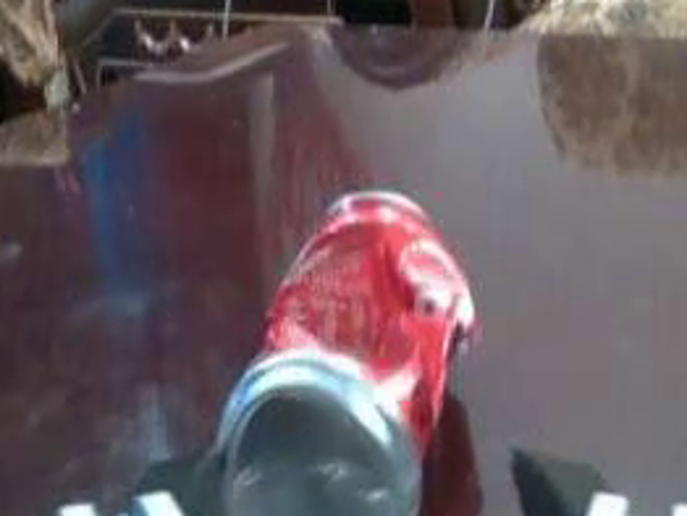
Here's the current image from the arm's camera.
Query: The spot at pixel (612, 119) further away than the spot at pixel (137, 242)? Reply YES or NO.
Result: YES.
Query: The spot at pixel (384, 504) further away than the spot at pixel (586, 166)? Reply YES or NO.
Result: NO.
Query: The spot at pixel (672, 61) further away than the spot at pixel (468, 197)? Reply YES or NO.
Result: YES.
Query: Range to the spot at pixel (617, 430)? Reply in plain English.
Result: The z-distance from the camera to the spot at pixel (617, 430) is 28.2 centimetres.
